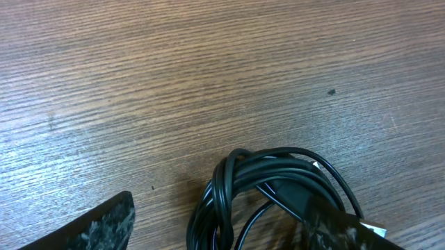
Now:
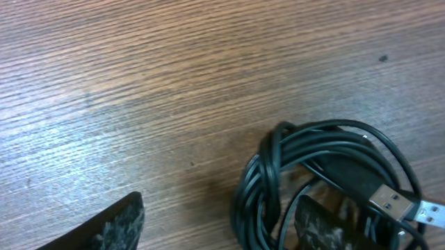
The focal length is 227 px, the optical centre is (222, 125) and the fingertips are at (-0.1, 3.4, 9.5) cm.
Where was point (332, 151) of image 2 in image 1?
[283, 176]
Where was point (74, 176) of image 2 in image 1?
[30, 200]
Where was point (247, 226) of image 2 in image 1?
[201, 249]
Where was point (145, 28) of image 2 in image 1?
[113, 58]
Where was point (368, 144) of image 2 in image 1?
[316, 171]
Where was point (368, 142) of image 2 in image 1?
[315, 168]
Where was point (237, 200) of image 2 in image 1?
[193, 222]
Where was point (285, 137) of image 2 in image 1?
[238, 162]
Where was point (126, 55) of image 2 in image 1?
[93, 82]
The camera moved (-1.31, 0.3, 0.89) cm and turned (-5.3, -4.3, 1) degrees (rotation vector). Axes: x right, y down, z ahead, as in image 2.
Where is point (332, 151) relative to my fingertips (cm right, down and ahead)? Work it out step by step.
In image 1: (283, 176)
Lens distortion: small
Without the rotation = (283, 176) rotated by (5.3, 4.3, -1) degrees = (301, 154)
Shift in x = 301 - 332 = -31 px
Pixels from centre = 301 - 222 = 79 px
Depth = (focal length × move right - pixels from centre × move ahead) / shift = (227 × (-1.31) - 79 × 0.89) / (-31) = (-297.37 - 70.31) / (-31) = -367.68 / (-31) = 11.9 cm
Right of the camera = (x - centre x) × depth / focal length = (332 - 222) × 11.9 / 227 = 5.8 cm
Down from the camera = (y - centre y) × depth / focal length = (151 - 125) × 11.9 / 227 = 1.4 cm
Offset = (right, down, depth) - fingertips = (5.8, 1.4, 11.9) - (-0.1, 3.4, 9.5) = (5.9, -2.0, 2.4) cm
Is that point where the fingertips would close? no
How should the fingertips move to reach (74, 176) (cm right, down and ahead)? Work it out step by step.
In image 1: (30, 200)
Lens distortion: small, but the point shifts too little to triangulate reliably
Estimated depth ≈ 12.5 cm
Right of the camera ≈ -8.3 cm
Down from the camera ≈ 2.8 cm
Offset = (right, down, depth) - fingertips = (-8.3, 2.8, 12.5) - (-0.1, 3.4, 9.5) = (-8.2, -0.6, 3.0) cm
Is that point where the fingertips would close? no
